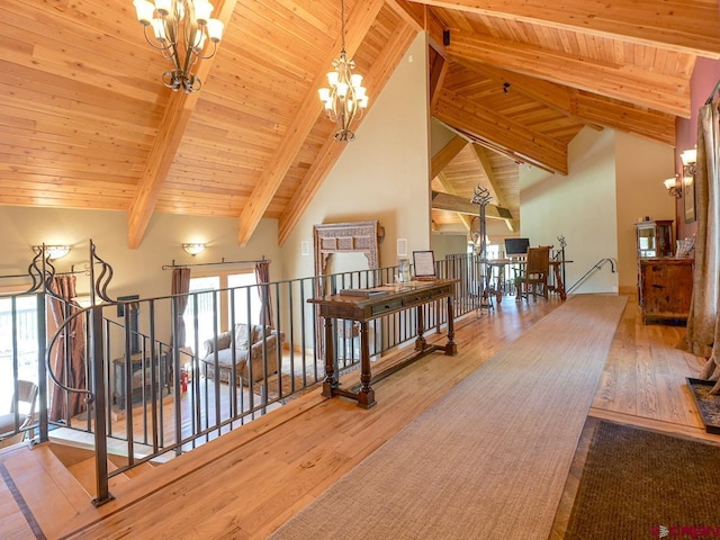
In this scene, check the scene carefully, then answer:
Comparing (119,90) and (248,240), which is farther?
(248,240)

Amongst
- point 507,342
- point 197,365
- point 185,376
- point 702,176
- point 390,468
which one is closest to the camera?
point 390,468

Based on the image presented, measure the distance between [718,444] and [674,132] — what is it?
700 centimetres

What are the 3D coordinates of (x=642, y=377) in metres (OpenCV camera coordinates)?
(2.34, 0.89, 3.15)

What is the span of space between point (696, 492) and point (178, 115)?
5.99 metres

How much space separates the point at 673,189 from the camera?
6.64 m

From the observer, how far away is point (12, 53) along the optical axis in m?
3.84

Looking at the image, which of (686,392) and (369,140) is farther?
(369,140)

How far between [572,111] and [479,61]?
8.55 feet

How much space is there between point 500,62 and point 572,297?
15.6 ft

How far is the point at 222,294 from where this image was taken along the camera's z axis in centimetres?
808

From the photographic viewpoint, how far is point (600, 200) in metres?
8.51

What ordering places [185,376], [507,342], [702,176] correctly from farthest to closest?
[185,376], [507,342], [702,176]

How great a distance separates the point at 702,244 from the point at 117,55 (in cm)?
631

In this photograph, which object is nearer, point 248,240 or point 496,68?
point 496,68

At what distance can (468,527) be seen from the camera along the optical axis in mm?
1571

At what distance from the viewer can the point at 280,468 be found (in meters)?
2.04

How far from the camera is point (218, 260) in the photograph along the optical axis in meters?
7.79

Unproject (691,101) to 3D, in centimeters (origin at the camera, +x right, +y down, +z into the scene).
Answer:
(405, -206, 465)

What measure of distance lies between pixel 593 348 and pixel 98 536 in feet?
14.3

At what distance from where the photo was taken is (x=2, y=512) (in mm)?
1723

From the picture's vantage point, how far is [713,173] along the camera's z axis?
314cm

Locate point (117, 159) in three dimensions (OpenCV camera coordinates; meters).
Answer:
(-3.48, -1.59, 5.45)
